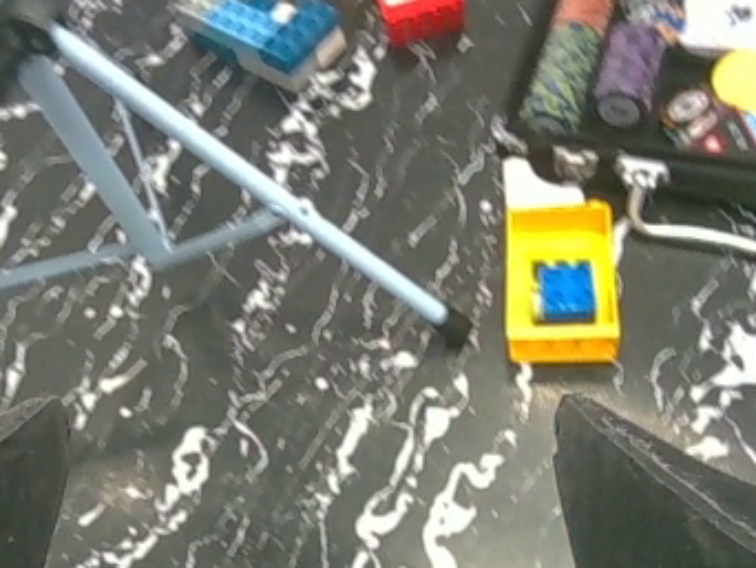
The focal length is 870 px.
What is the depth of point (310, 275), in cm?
61.6
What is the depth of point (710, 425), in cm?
50.4
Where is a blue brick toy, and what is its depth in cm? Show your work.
Location: (564, 284)
Endpoints: (565, 261), (565, 323)
Size in the image = 323 - 261 = 62 px
Actual size ~ 3.8 cm
Depth = focal length * actual size / size in the image = 870 * 3.8 / 62 = 53.3 cm
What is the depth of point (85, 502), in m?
0.564
